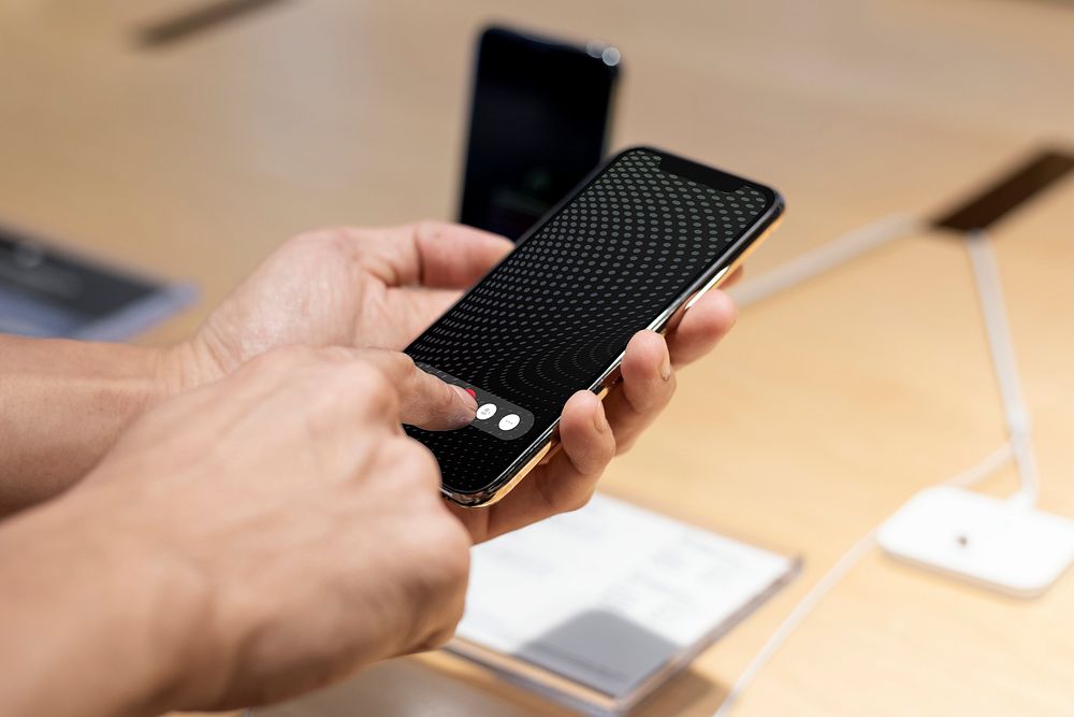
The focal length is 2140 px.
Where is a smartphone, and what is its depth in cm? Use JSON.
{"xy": [581, 305], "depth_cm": 65.8}
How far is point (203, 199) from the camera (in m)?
0.94
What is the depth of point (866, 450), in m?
0.75
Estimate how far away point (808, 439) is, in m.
0.76
